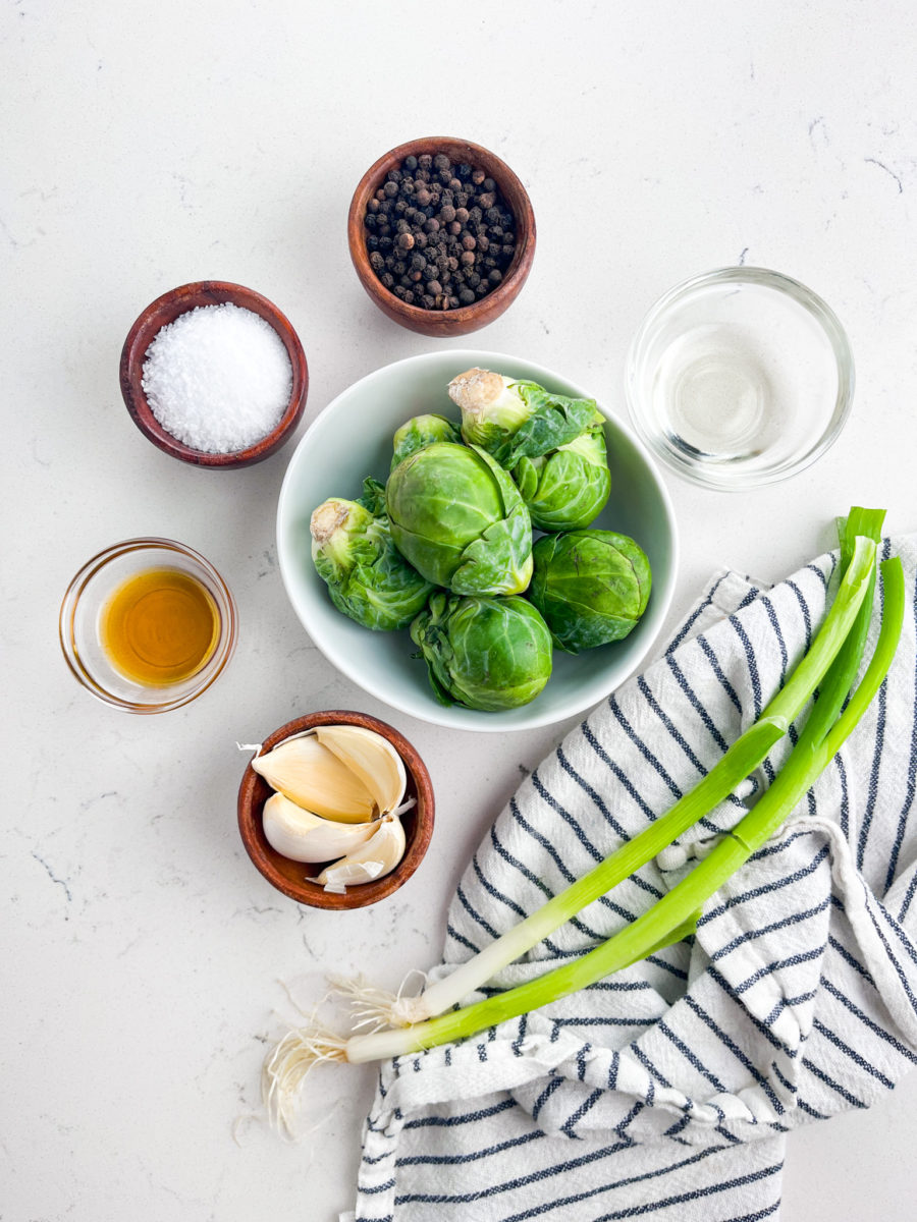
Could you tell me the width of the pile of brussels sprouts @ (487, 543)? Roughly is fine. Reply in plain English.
Something like 101 mm.

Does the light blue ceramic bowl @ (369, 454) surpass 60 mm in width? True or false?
true

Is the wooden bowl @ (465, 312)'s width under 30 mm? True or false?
false

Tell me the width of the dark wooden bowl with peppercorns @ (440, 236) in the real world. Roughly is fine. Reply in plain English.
Somewhere near 61 mm.

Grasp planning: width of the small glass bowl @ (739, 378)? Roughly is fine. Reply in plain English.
78 mm, roughly.

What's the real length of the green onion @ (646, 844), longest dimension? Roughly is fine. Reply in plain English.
260 mm or so.

